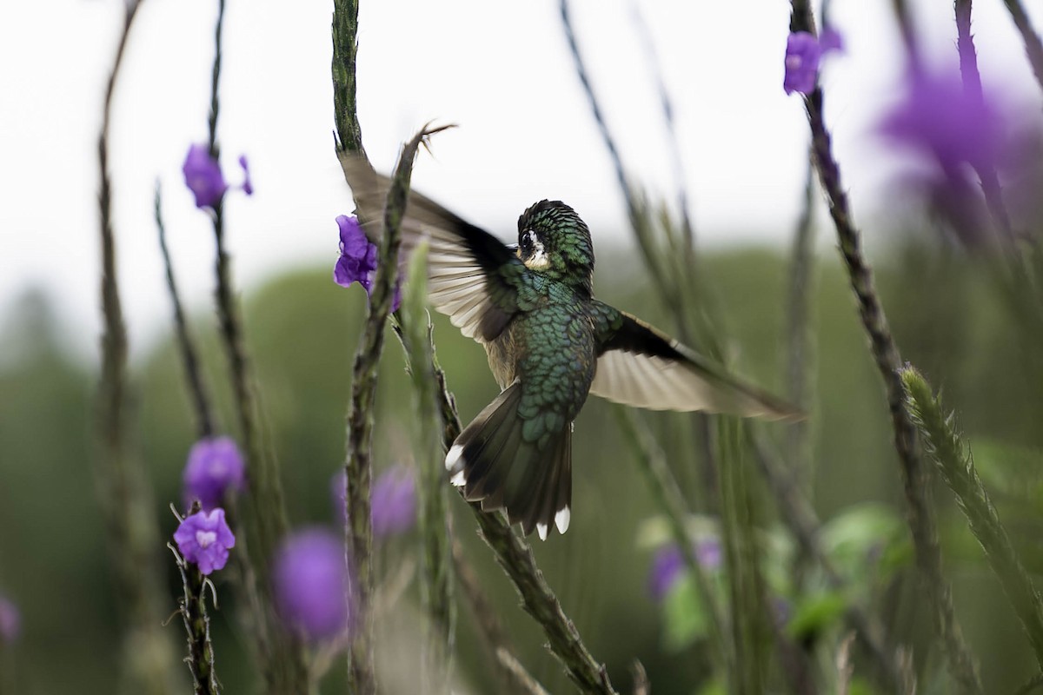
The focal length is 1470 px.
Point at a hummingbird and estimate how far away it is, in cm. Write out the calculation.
Location: (546, 349)
Endpoints: (367, 162), (765, 418)
Apparent span = √((765 − 367)² + (418 − 162)²) = 473 px
Real span ≈ 10.3 cm
Depth = focal length × real span ÷ apparent span = 1470 × 10.3 ÷ 473 = 32.0 cm
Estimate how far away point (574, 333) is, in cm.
32.6
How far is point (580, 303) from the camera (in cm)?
33.1
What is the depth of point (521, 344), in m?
0.32
